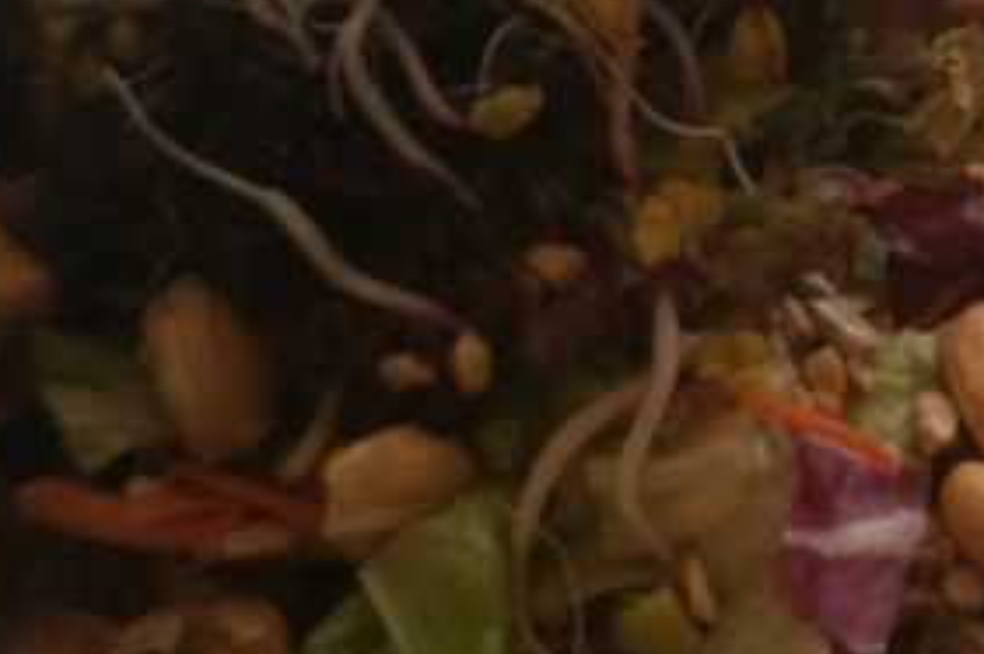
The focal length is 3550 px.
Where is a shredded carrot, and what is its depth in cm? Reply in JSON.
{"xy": [169, 512], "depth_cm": 45.2}
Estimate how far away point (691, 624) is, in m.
0.447
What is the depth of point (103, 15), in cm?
46.2
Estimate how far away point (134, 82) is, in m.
0.462
